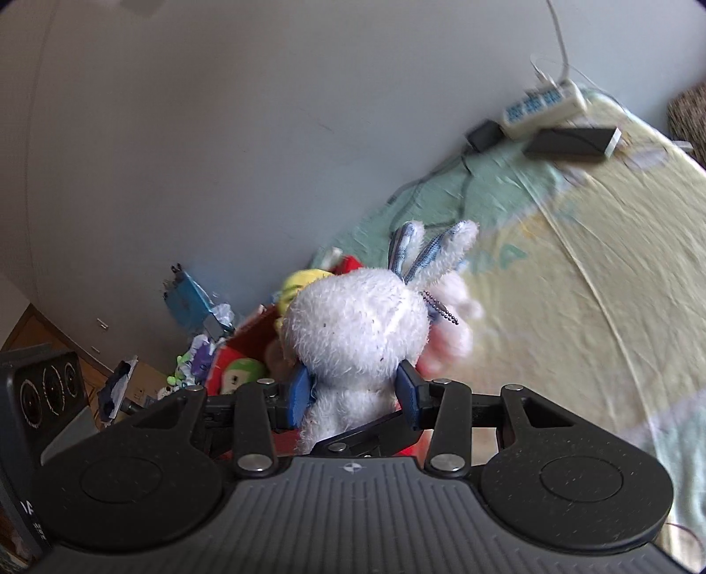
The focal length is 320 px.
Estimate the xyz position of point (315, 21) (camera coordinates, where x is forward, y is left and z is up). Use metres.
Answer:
(0.489, 0.074, 0.516)

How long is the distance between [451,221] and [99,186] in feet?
3.586

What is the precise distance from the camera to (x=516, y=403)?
77 millimetres

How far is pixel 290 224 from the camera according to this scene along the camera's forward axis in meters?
0.846

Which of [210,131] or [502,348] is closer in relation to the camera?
[502,348]

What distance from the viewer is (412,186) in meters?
0.694

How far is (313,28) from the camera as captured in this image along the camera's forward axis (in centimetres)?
50.0

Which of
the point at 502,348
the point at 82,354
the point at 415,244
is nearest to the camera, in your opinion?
the point at 415,244

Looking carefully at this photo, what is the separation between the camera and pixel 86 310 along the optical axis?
1443 millimetres

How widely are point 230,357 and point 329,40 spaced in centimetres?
62.0

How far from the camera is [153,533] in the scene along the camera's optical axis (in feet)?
0.108

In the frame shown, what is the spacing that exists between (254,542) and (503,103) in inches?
28.37

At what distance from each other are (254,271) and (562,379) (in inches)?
35.60

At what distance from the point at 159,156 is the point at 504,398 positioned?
0.958 m

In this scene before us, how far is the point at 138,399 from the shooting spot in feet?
3.697

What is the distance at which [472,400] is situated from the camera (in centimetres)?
9.1

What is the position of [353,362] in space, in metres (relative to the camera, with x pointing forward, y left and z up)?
(0.122, 0.000, -0.029)

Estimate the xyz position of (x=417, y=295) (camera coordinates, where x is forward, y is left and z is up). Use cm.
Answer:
(14.0, -2.7, -0.4)

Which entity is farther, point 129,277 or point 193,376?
point 129,277

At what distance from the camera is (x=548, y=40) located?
421 mm

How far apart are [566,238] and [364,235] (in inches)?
18.38

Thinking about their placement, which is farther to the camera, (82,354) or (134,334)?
(82,354)

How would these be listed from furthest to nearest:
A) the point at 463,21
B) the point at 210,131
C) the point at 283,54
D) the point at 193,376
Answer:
the point at 193,376
the point at 210,131
the point at 283,54
the point at 463,21
